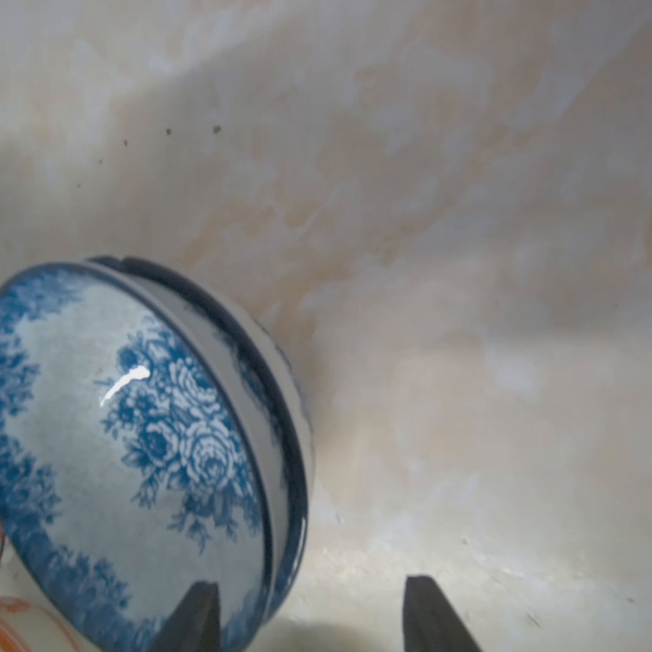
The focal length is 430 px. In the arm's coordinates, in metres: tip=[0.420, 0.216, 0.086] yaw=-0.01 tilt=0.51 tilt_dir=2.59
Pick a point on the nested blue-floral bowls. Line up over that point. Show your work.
Nested blue-floral bowls: at (123, 442)
Spot straight below the gripper: (388, 444)
Gap right in the image: about -0.096 m
Gap up in the image: about -0.004 m
Image right, in the arm's axes = (cos(yaw), sin(yaw)) = (cos(-0.01), sin(-0.01)) = (1.000, -0.010)
Image up, in the arm's axes = (-sin(yaw), cos(yaw)) = (0.010, 1.000)
Move = gap right * image right + gap up * image up = -0.096 * (1.000, -0.010) + (-0.004) * (0.010, 1.000) = (-0.096, -0.003) m
Target = tip + move = (0.420, 0.216) + (-0.096, -0.003) = (0.324, 0.213) m
Length of the move = sqrt((-0.096)^2 + (-0.003)^2) = 0.096 m
Lined up to begin with (within 0.02 m)? 0.096 >= 0.02, so no
